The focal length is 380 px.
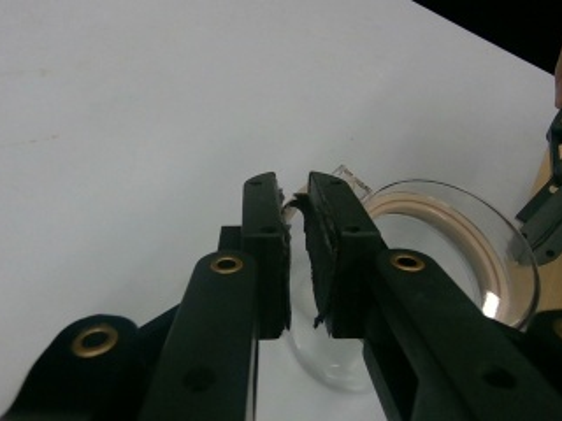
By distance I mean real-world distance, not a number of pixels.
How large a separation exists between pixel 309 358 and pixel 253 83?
0.811ft

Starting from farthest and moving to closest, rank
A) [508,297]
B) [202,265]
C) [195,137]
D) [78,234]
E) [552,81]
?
1. [552,81]
2. [195,137]
3. [78,234]
4. [508,297]
5. [202,265]

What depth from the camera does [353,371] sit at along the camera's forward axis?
0.759 ft

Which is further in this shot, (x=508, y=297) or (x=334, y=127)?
(x=334, y=127)

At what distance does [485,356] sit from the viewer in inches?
2.14

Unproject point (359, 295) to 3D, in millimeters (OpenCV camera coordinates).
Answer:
(17, 19, 84)

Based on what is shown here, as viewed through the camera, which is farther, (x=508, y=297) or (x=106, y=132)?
(x=106, y=132)

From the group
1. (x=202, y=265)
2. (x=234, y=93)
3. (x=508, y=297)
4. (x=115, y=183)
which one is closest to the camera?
(x=202, y=265)

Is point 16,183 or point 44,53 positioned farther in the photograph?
point 44,53

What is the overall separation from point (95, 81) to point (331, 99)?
0.21m

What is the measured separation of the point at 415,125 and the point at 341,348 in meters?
0.24

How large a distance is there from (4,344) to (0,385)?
20 millimetres

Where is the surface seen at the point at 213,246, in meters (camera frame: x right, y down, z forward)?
(-0.045, 0.024, 0.252)

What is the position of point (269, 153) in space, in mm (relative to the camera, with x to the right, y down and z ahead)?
(-10, -46, 311)

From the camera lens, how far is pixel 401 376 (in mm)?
70

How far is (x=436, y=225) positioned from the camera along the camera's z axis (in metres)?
0.19

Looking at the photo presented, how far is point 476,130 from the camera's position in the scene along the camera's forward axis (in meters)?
0.40

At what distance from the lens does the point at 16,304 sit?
0.664ft

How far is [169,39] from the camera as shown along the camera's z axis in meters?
0.36

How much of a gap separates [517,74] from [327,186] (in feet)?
1.66

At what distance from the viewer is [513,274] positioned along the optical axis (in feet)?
0.58

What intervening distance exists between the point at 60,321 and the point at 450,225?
0.690 feet

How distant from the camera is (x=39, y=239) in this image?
8.85 inches
